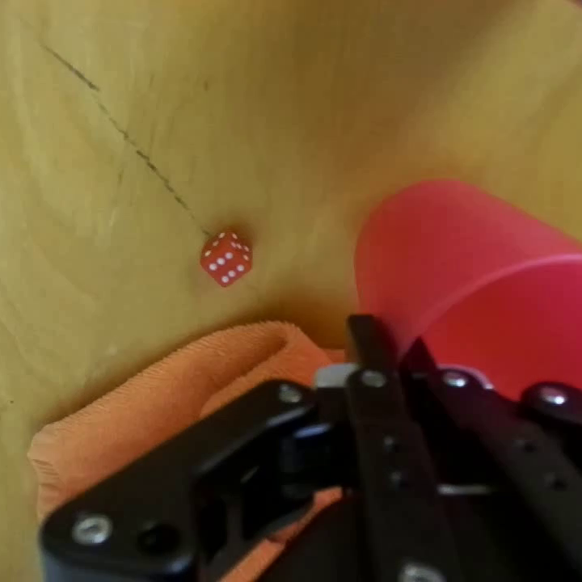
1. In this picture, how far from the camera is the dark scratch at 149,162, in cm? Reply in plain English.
The camera sees the dark scratch at 149,162 at a depth of 22.3cm.
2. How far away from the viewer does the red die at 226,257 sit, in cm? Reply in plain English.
From the lens, the red die at 226,257 is about 22.9cm away.
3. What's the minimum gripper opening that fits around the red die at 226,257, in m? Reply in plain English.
Edge to edge, the red die at 226,257 spans 0.020m.
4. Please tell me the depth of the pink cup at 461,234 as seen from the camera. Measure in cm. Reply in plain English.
The pink cup at 461,234 lies at roughly 16.2cm from the camera.
